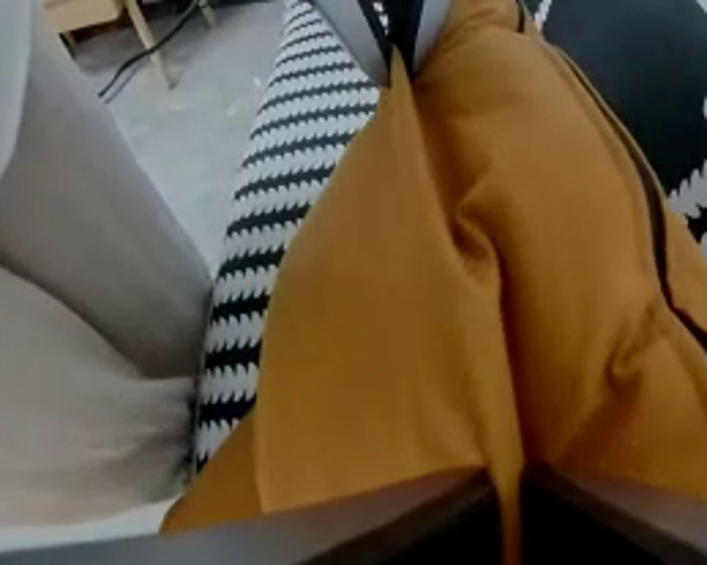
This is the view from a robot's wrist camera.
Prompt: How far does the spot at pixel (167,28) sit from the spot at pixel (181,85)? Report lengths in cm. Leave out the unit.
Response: 45.8

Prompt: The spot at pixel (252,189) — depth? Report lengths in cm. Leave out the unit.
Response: 68.2

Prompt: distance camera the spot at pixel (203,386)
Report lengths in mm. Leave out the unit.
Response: 567

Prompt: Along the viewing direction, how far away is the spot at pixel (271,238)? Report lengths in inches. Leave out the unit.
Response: 24.6

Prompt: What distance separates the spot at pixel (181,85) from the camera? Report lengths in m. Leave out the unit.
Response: 1.476

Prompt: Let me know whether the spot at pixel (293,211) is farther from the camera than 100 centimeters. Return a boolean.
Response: false

